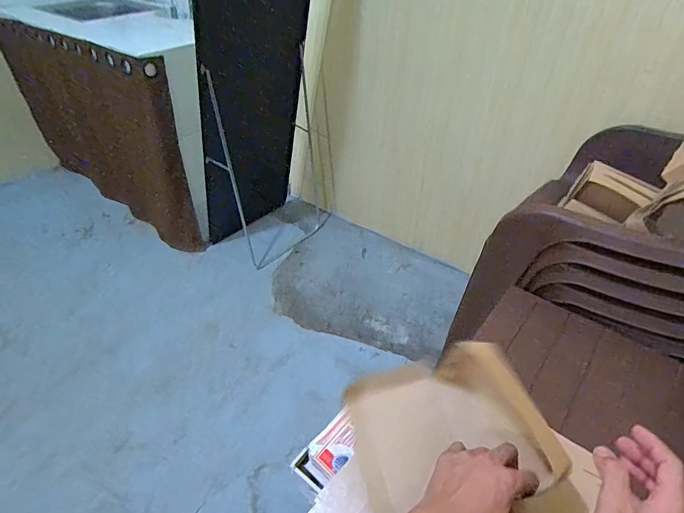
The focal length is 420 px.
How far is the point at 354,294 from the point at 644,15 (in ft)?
3.837

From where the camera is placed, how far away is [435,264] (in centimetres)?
168.9

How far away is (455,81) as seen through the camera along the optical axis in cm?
139.3

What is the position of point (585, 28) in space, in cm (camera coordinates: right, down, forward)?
(63.6, -59.8, 109.3)

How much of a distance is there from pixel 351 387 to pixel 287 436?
64.9cm

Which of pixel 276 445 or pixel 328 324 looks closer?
pixel 276 445

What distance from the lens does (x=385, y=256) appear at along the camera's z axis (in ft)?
5.789

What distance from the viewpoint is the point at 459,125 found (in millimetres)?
1447

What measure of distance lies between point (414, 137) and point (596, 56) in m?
0.637

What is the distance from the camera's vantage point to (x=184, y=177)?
1573mm

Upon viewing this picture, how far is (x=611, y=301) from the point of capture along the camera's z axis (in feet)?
2.382

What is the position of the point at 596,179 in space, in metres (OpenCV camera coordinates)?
(0.509, -0.154, 0.836)

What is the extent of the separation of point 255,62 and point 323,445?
4.197 ft

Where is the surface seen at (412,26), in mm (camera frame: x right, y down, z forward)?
(239, -776, 1404)

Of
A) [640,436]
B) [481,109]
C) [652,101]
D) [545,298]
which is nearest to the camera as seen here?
[640,436]

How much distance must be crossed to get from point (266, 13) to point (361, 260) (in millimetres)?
959

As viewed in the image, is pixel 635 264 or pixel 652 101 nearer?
pixel 635 264

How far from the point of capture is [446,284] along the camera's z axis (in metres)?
1.572

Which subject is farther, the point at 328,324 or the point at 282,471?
the point at 328,324

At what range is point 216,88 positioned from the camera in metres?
1.454

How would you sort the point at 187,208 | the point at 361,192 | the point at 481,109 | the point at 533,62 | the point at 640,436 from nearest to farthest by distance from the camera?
the point at 640,436, the point at 533,62, the point at 481,109, the point at 187,208, the point at 361,192

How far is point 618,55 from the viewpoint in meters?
1.072

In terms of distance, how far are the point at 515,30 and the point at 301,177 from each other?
1.043m
